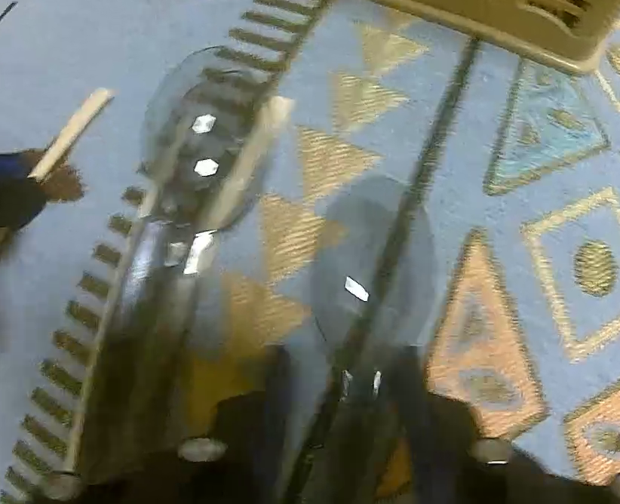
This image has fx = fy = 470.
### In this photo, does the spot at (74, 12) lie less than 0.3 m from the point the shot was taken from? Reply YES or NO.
YES

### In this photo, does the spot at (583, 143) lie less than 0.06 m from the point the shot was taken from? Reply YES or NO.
NO

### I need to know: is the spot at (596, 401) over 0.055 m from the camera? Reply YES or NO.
YES

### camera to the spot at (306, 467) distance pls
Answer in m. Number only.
0.121

